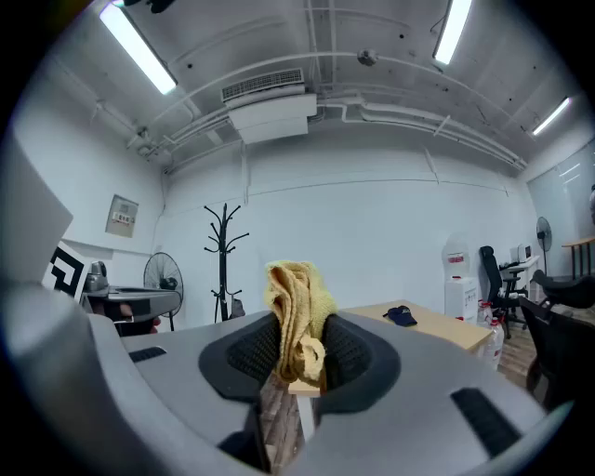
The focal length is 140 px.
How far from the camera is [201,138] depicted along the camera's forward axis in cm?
183.1

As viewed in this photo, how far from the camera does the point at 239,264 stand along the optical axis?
1.624 metres

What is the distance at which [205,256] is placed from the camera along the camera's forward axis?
1686 millimetres

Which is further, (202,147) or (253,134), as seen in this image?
(202,147)

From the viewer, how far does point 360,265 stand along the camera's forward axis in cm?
149.1

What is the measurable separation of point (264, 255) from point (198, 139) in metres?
2.353

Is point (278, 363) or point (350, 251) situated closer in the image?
point (278, 363)

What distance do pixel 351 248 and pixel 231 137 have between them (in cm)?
263.8

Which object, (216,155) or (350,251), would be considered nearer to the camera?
(350,251)

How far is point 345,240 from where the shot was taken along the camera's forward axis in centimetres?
156.3

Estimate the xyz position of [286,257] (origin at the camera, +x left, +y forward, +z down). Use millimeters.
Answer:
(161, 1590, 211)

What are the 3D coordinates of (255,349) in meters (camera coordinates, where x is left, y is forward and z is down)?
(0.027, 0.069, 0.066)

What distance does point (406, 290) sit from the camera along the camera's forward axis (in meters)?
1.375

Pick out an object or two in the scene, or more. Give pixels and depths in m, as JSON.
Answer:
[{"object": "cloth", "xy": [297, 317], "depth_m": 0.093}]

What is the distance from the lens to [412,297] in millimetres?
1349

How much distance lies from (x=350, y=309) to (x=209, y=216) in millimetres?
2171

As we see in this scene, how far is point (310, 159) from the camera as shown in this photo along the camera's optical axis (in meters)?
1.839

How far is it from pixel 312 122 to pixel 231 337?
7.684ft
